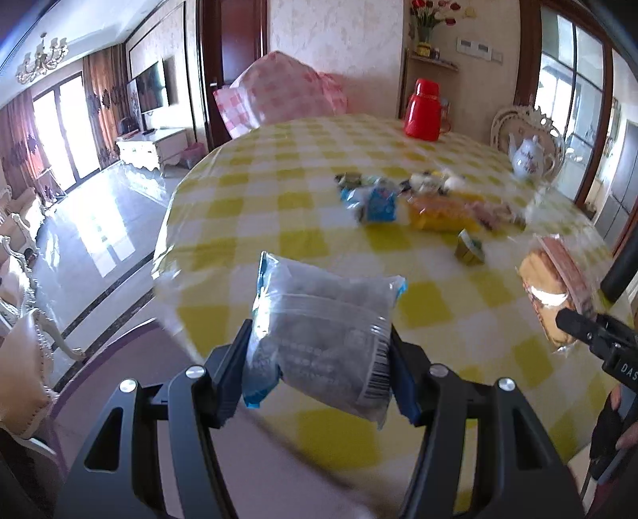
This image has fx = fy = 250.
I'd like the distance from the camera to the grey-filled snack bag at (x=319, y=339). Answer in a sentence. It's 0.088m away.
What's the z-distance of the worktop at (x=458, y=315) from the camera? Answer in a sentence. I'd say 0.234m.
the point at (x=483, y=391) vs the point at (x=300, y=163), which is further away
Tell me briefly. The point at (x=300, y=163), by depth.
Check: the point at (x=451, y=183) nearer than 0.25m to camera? no
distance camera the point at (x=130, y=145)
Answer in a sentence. It's 2.548m away.
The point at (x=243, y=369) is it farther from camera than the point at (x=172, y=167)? no
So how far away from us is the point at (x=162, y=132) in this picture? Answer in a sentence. That's 2.491m.
